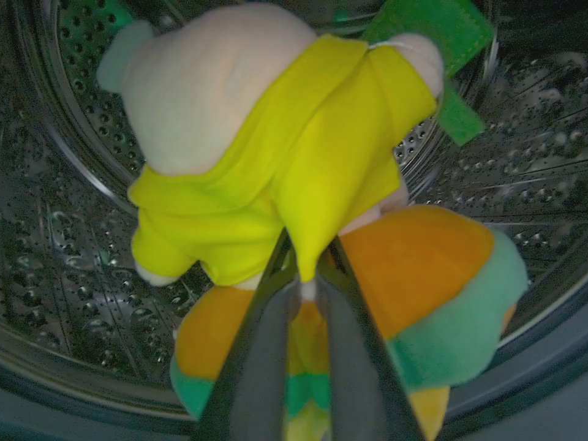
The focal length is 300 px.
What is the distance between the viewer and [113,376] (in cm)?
17.6

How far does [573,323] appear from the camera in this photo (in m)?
0.135

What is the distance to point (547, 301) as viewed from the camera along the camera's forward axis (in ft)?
0.489

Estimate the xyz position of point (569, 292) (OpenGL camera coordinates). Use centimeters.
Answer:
(14.0, -3.7, -14.0)

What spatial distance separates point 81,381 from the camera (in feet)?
0.523

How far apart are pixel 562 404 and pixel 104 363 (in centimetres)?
24.3

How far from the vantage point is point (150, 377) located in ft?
0.624

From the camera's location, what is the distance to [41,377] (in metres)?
0.145

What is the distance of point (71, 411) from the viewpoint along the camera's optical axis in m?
0.145

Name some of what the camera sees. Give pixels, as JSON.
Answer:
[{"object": "steel drum", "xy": [538, 159]}, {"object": "burger plush", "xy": [318, 184]}]

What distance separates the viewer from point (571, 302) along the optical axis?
5.43 inches

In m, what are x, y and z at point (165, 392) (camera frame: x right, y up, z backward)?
(-0.078, -0.104, -0.186)

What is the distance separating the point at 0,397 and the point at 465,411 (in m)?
0.224
